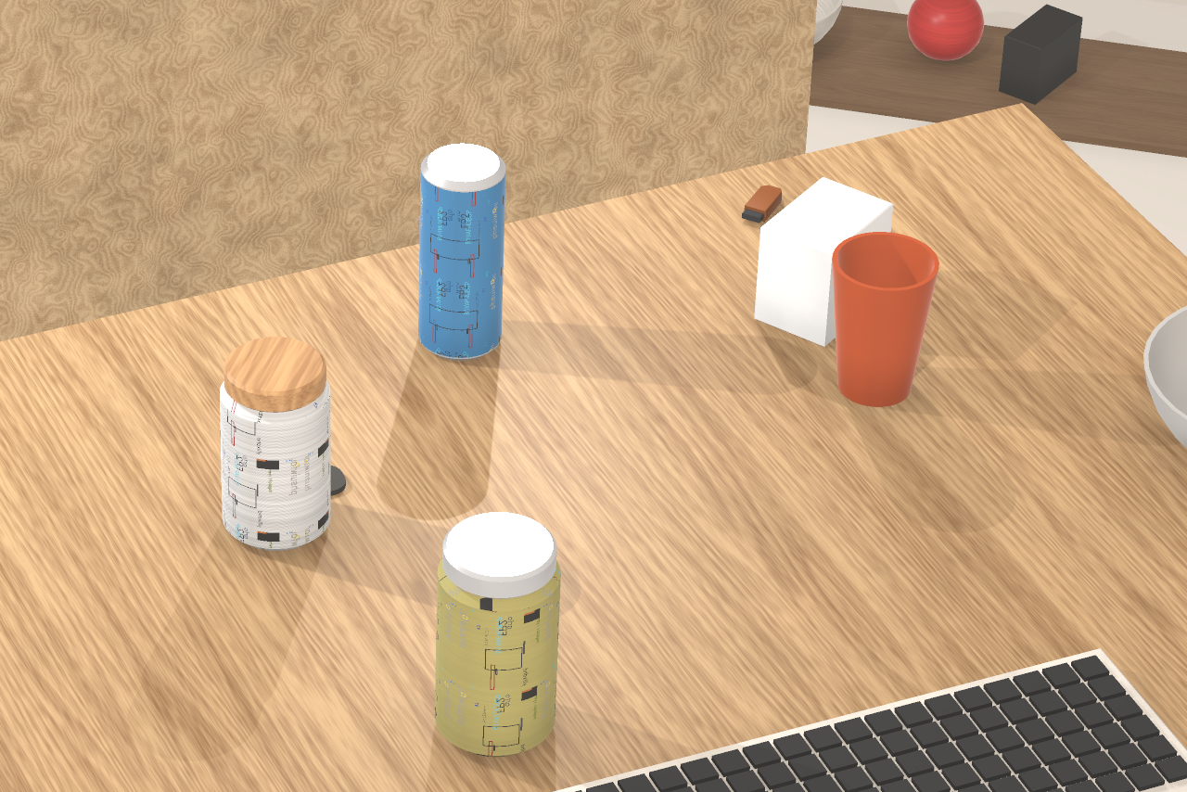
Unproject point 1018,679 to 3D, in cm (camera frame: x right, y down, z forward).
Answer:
(24.2, 16.1, 234.8)

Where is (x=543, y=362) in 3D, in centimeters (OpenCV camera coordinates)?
(-3.2, -2.1, 261.9)

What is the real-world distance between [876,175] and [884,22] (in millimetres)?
1408

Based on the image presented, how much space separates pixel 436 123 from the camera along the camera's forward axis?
307.9cm

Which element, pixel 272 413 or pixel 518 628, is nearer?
pixel 518 628

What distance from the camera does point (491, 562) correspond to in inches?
88.10

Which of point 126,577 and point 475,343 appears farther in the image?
point 475,343

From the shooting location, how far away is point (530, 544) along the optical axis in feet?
7.388

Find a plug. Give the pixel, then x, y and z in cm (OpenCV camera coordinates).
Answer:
[762,203], at (11.3, -12.9, 276.4)

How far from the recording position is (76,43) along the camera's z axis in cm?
289.7

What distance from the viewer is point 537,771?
2.294 metres

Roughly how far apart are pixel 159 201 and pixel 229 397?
627 millimetres

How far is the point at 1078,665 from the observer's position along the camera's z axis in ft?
7.745

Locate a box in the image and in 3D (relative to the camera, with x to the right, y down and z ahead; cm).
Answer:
(809, 256), at (13.7, -8.8, 261.4)

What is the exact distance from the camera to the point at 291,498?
7.945ft

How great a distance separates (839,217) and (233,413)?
45.7cm

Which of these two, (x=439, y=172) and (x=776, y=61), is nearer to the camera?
(x=439, y=172)

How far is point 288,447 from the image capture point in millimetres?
2400

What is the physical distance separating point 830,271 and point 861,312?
7.2 centimetres
